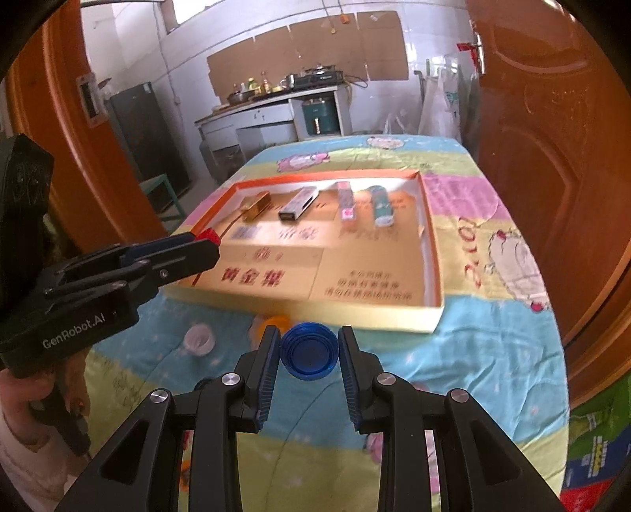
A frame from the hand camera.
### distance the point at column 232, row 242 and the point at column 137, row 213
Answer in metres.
My estimate is 0.193 metres.

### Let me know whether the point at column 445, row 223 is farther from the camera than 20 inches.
No

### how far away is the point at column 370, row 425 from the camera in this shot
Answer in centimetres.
It's 6.2 centimetres away.

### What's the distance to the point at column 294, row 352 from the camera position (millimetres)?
Around 117 millimetres.

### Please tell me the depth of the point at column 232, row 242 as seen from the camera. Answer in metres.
0.302 metres.

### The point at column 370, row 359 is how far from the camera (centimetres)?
Somewhere near 8.9 centimetres.

